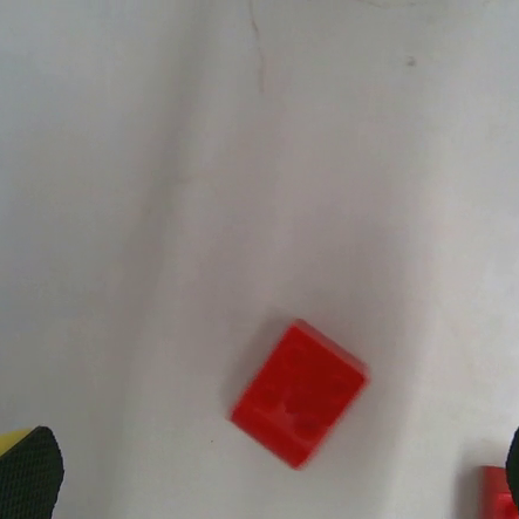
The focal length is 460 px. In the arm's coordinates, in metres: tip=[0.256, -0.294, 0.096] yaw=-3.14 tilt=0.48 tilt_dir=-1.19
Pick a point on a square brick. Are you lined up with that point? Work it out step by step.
Square brick: at (298, 394)
Where the gripper would land: (317, 383)
Error right in the picture: about -0.006 m
Error up in the picture: about -0.004 m
Picture right, in the arm's axes = (cos(yaw), sin(yaw)) = (cos(-3.14), sin(-3.14)) = (-1.000, -0.002)
Picture up, in the arm's axes = (-sin(yaw), cos(yaw)) = (0.002, -1.000)
Move = error right * picture right + error up * picture up = -0.006 * (-1.000, -0.002) + (-0.004) * (0.002, -1.000) = (0.006, 0.004) m
New position = tip + move = (0.256, -0.294) + (0.006, 0.004) = (0.262, -0.290) m
Distance to move = sqrt(0.006^2 + 0.004^2) = 0.007 m
Lined up (within 0.02 m)? 0.007 < 0.02, so yes
